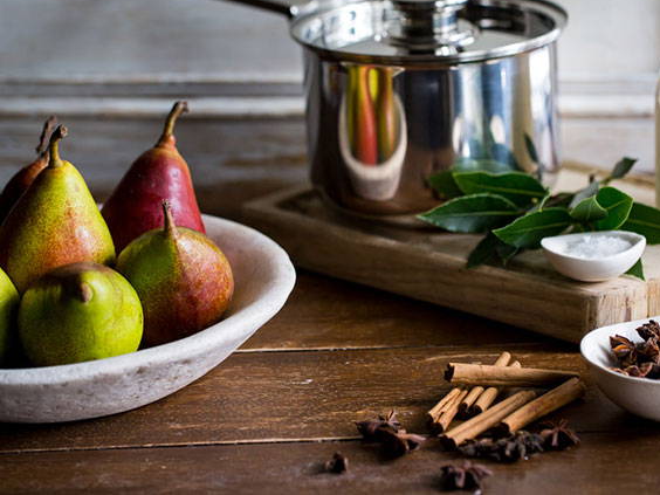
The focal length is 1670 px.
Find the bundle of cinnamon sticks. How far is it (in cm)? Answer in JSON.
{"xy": [486, 392], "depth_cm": 86.5}
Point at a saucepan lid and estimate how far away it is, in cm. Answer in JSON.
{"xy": [427, 25], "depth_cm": 101.9}
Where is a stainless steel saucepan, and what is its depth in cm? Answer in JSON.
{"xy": [412, 83], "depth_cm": 98.0}
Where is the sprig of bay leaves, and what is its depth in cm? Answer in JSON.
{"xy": [540, 212], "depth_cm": 95.3}
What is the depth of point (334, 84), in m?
1.01
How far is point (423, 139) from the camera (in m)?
0.99
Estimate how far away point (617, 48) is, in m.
1.21
